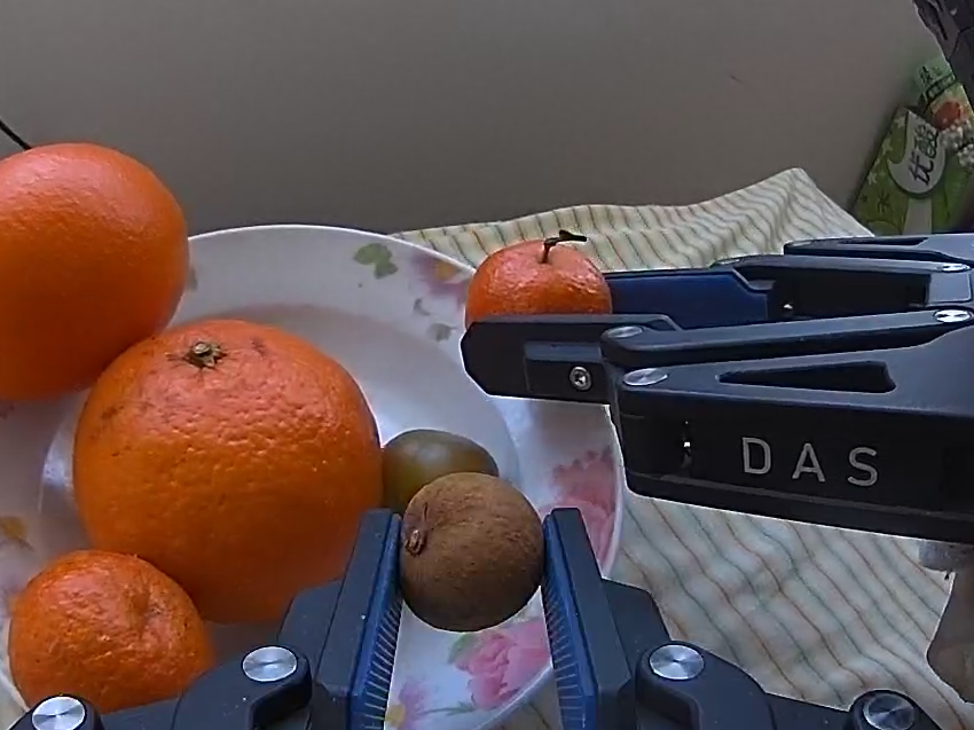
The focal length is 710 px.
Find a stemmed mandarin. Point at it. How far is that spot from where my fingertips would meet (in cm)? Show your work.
Where the fingertips would meet: at (471, 533), depth: about 13.1 cm
Stemmed mandarin: at (535, 279), depth: about 16.3 cm
Forward = object depth - fingertip depth = 16.3 - 13.1 = 3.2 cm
Right of the fingertips: about 1.5 cm
Down from the fingertips: about -5.1 cm
Total distance = sqrt(forward^2 + right^2 + down^2) = sqrt(3.2^2 + 1.5^2 + (-5.1)^2) = 6.2 cm
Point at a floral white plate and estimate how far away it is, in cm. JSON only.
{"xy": [301, 274], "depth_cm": 22.6}
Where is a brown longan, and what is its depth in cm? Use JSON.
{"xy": [470, 551], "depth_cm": 10.3}
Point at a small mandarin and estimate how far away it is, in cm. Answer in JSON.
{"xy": [108, 641], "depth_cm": 9.7}
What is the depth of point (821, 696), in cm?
16.1
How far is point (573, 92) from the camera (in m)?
0.464
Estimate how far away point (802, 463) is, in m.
0.083
